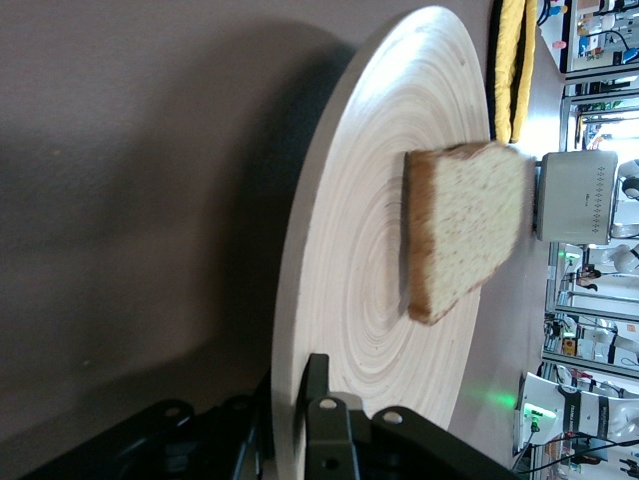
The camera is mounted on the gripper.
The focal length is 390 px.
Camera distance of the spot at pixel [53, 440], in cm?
roughly 11.1 centimeters
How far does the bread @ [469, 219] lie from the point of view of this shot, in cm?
roughly 26.9 centimeters
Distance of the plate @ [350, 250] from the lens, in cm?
roughly 19.2 centimeters
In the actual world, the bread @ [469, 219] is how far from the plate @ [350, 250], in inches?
roughly 4.7 inches
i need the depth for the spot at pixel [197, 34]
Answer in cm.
roughly 14.1 centimeters
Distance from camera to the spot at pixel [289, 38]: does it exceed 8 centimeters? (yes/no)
yes
